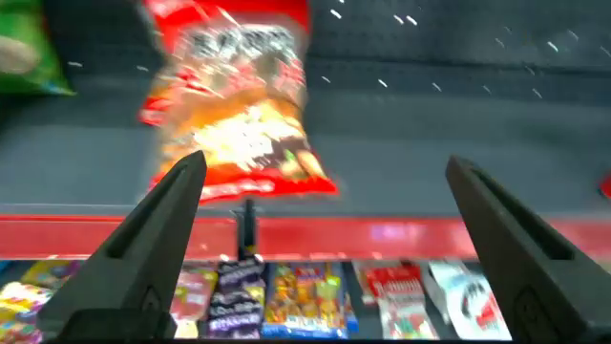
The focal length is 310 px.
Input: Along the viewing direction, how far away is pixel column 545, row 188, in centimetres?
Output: About 39.0cm.
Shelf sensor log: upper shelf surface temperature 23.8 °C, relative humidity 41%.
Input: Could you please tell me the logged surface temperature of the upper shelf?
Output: 23.8 °C
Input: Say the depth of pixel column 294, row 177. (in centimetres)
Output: Maybe 30.4cm.
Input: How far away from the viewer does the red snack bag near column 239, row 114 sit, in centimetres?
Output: Estimated at 29.8cm.
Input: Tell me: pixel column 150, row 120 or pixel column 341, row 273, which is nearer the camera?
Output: Pixel column 150, row 120 is nearer.
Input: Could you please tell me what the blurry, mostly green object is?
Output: It looks like a green plastic packet, probably of some packaged product.
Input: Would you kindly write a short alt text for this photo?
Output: A gripper reaches toward store shelves holding colorful plastic packets, with one standing on a dark upper shelf.
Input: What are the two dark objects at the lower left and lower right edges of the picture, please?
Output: They appear to be the two fingers of the gripper.
